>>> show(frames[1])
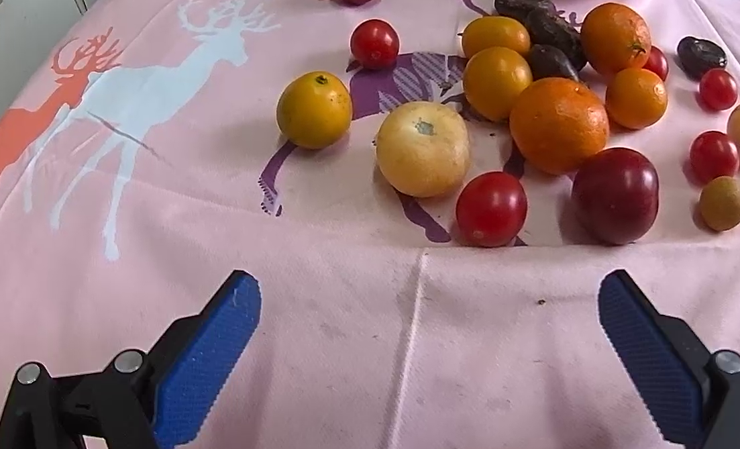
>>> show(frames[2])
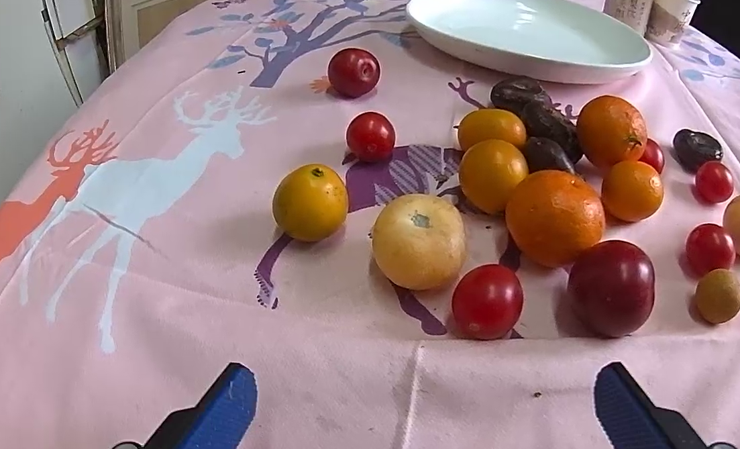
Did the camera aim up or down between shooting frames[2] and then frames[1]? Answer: down
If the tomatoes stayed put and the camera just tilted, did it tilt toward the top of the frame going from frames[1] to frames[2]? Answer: yes
